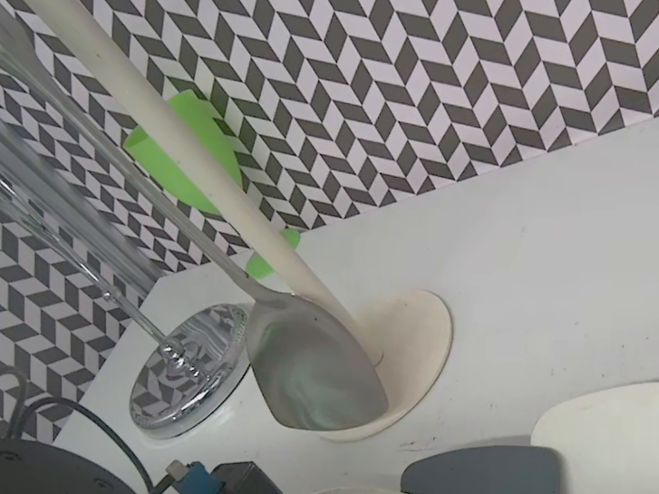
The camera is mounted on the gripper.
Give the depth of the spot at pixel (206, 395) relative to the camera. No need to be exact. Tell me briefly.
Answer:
Measured from the camera, the spot at pixel (206, 395) is 59 centimetres away.
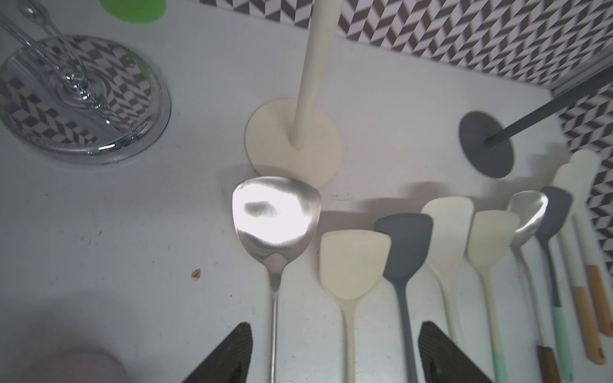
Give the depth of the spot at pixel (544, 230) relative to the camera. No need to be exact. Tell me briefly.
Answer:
Measured from the camera, the spot at pixel (544, 230) is 40 centimetres away.
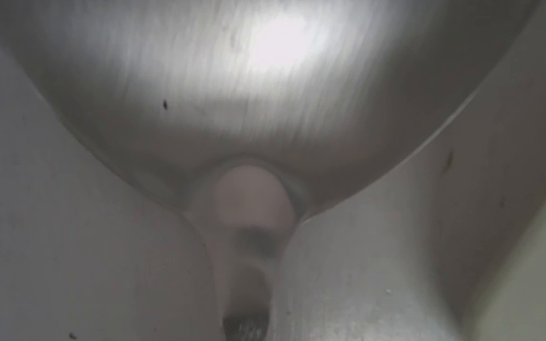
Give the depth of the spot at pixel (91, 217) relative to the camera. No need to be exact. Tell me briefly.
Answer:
Measured from the camera, the spot at pixel (91, 217) is 8 centimetres away.
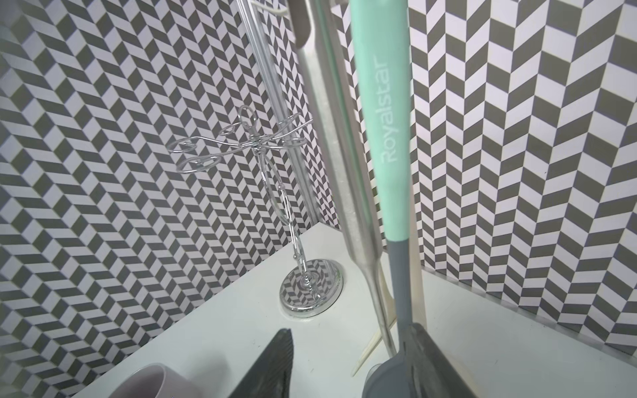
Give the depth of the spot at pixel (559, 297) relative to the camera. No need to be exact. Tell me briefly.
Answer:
Measured from the camera, the spot at pixel (559, 297) is 32 centimetres away.
